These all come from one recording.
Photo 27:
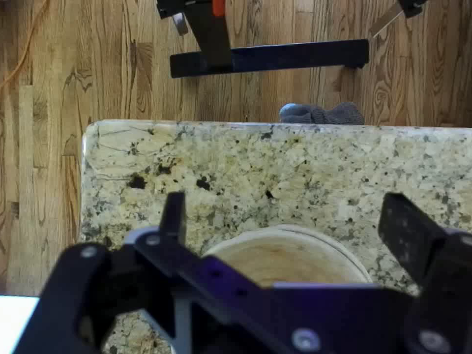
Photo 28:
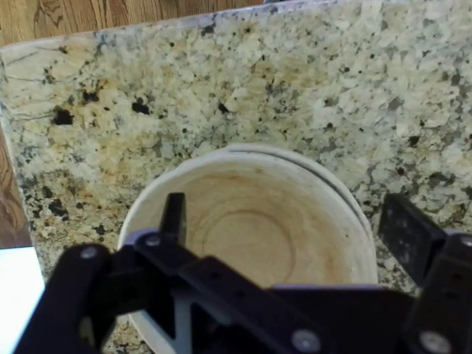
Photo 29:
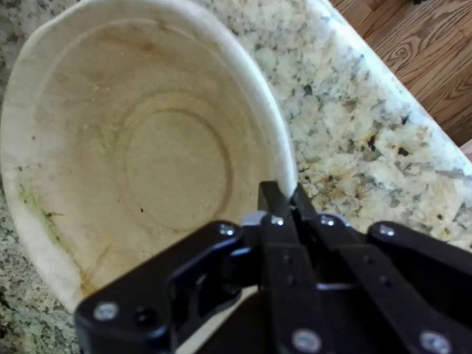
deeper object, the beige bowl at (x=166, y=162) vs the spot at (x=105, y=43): The beige bowl at (x=166, y=162)
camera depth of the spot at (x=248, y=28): 232mm
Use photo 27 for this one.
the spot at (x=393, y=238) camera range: 152mm
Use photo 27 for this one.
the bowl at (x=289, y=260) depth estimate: 399mm
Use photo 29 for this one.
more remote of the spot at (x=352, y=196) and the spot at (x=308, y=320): The spot at (x=352, y=196)
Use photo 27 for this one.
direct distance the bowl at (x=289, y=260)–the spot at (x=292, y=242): 49mm
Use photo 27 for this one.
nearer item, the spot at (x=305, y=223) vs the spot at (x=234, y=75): The spot at (x=305, y=223)
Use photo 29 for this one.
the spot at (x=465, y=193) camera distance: 238mm
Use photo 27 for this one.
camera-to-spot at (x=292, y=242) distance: 358mm
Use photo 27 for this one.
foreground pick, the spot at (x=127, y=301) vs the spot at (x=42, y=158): The spot at (x=127, y=301)
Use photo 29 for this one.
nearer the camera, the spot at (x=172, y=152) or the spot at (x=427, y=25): The spot at (x=172, y=152)
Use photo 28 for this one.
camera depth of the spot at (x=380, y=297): 95mm
